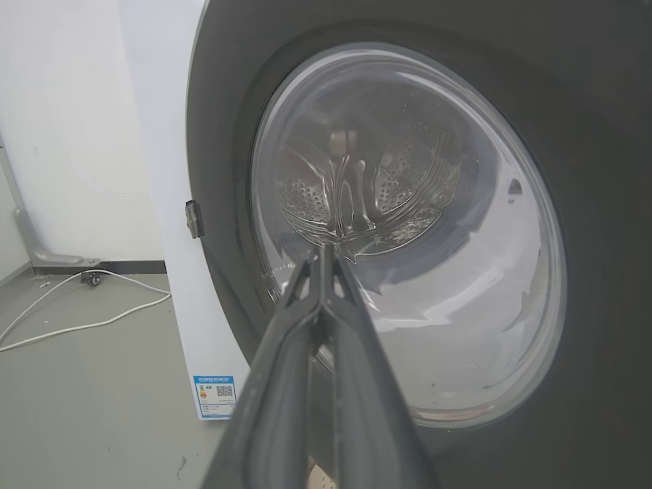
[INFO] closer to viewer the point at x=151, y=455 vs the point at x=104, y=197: The point at x=151, y=455.
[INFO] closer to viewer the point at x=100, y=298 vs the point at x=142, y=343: The point at x=142, y=343.
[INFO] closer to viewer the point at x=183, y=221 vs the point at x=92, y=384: The point at x=183, y=221.
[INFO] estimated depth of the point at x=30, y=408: 69.7 centimeters.
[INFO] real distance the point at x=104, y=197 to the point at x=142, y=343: 49.1 centimeters.
